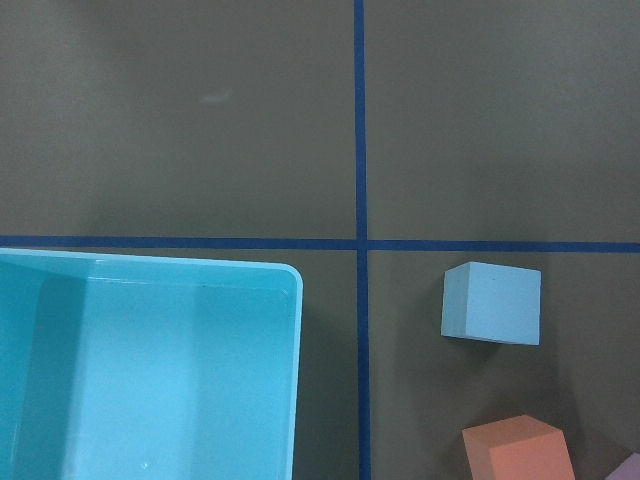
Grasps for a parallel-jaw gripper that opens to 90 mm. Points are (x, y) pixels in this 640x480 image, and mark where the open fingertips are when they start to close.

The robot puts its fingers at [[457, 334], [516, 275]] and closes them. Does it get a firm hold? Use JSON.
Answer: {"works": false, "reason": "too_narrow"}

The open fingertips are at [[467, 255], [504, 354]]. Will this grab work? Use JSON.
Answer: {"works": true}

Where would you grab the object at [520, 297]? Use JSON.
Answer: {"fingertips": [[483, 347], [491, 262]]}

